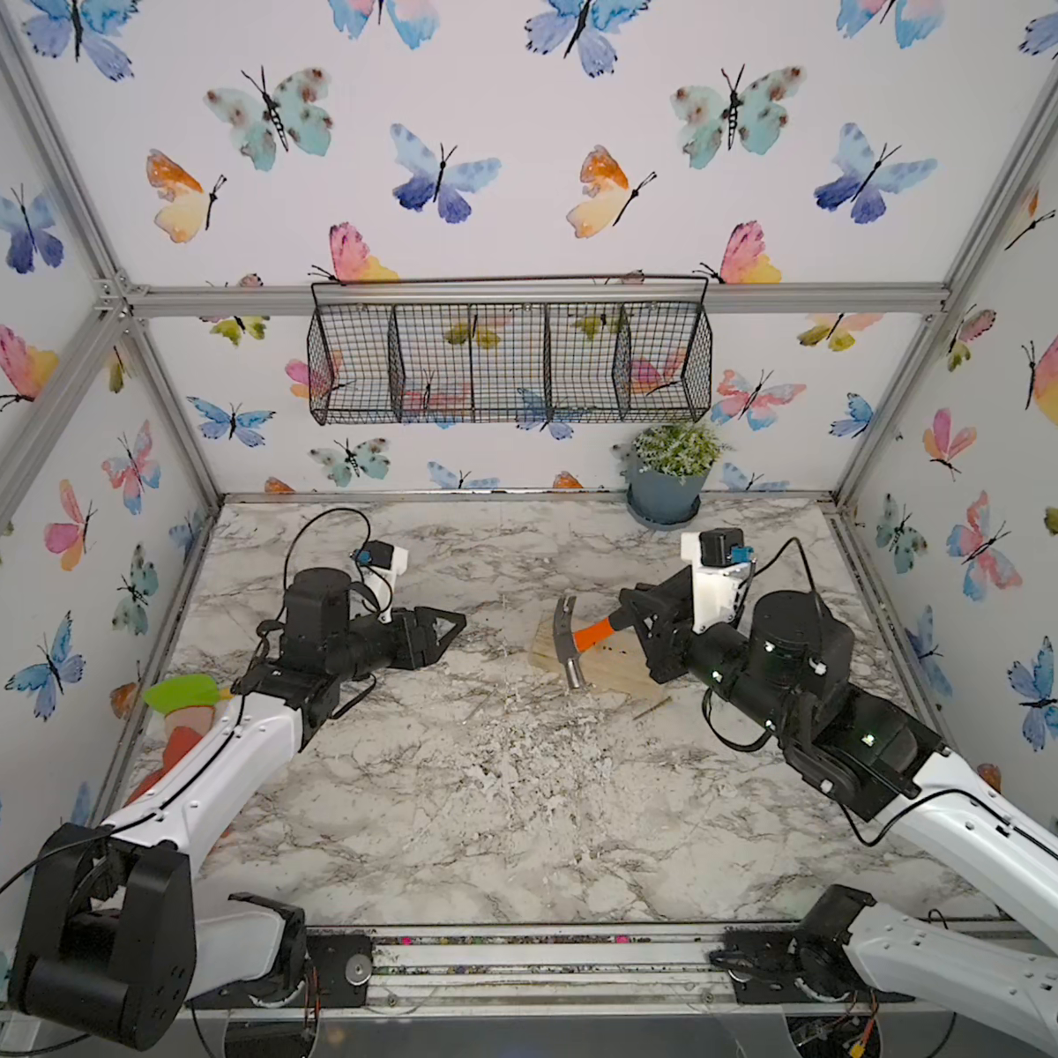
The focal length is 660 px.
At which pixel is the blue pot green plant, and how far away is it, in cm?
(666, 465), 109.9 cm
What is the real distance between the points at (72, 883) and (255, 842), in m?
0.463
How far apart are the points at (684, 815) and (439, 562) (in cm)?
55.0
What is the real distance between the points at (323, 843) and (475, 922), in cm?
21.6
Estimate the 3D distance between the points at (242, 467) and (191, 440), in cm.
10.2
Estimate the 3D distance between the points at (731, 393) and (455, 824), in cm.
80.7
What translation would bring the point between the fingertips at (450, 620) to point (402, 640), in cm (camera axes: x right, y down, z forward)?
-4.7, 1.4, -9.4
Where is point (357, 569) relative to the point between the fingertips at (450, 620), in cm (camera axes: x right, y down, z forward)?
-9.7, -6.5, -9.3
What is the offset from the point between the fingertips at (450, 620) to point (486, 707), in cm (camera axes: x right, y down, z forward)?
4.2, 14.0, 14.1
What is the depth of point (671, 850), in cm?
84.5
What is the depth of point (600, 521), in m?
1.205
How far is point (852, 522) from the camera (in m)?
1.261
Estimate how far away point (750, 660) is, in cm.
53.2
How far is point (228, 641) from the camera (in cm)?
104.4
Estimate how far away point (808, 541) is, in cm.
116.7
